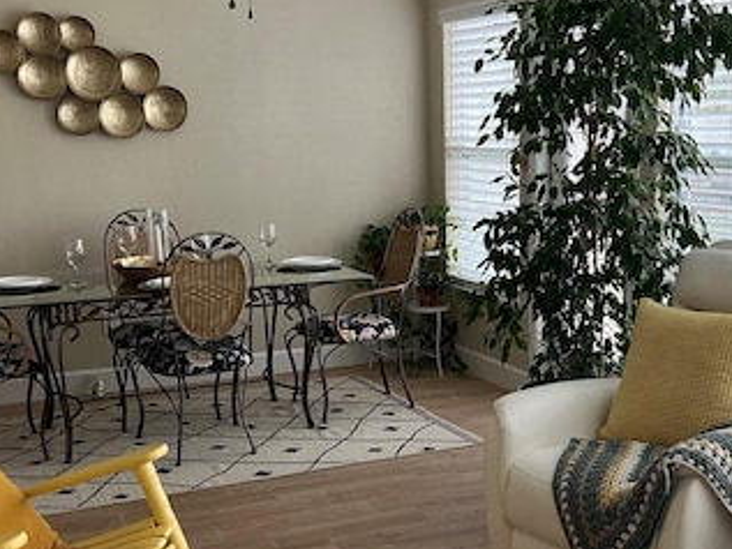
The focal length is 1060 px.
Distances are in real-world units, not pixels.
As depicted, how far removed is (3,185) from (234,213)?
126cm

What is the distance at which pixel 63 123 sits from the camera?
5.77 metres

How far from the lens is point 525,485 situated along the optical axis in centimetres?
297

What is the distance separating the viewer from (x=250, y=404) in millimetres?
5707

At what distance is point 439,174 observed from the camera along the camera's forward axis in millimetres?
6585

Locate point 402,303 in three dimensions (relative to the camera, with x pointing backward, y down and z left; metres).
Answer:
(-6.17, 0.17, -0.22)

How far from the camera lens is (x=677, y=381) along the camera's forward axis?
10.0 ft

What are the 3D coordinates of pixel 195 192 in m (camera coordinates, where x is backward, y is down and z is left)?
(-6.13, -0.46, 0.97)

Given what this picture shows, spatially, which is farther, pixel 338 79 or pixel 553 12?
pixel 338 79

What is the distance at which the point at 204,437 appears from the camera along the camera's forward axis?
16.8 ft

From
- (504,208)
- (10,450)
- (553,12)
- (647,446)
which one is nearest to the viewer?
(647,446)

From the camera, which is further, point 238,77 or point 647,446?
point 238,77

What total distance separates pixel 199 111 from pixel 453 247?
1.67 metres

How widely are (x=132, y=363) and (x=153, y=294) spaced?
0.78m

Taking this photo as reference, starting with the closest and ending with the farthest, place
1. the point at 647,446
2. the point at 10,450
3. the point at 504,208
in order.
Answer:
the point at 647,446
the point at 10,450
the point at 504,208

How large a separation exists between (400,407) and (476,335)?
0.94 m

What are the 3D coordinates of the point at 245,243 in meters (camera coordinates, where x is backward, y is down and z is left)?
(-6.27, -0.18, 0.70)

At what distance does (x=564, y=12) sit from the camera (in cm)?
363

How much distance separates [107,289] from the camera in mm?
5050

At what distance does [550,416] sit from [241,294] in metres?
1.91

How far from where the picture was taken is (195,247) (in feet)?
17.5

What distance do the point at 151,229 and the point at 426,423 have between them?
182 cm

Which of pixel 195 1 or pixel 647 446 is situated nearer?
pixel 647 446
